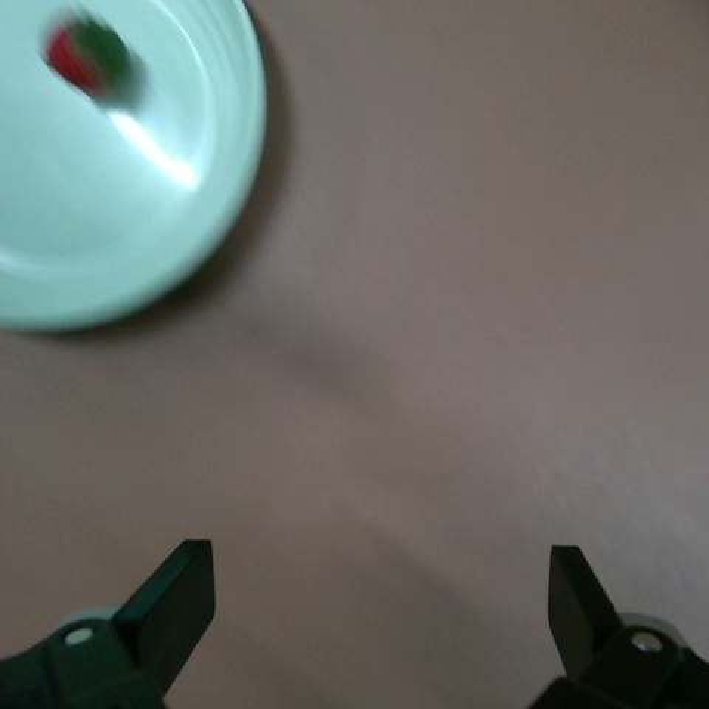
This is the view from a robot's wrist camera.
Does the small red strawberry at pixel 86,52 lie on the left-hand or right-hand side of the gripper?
Left.
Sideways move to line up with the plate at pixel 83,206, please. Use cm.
Left 14.4 cm.
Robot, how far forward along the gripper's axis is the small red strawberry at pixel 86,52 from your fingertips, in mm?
92 mm.
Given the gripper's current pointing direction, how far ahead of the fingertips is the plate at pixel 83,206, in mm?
108 mm.
